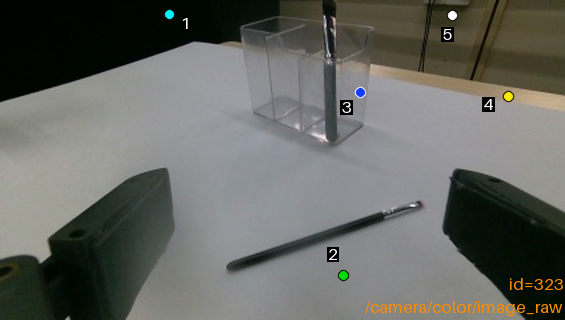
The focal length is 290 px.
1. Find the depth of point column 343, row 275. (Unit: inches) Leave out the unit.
7.0
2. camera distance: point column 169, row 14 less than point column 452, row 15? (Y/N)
Y
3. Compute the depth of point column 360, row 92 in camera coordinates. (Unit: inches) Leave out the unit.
11.1
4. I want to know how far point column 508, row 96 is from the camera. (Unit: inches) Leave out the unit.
15.4
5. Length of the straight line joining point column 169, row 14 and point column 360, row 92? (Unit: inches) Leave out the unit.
34.3
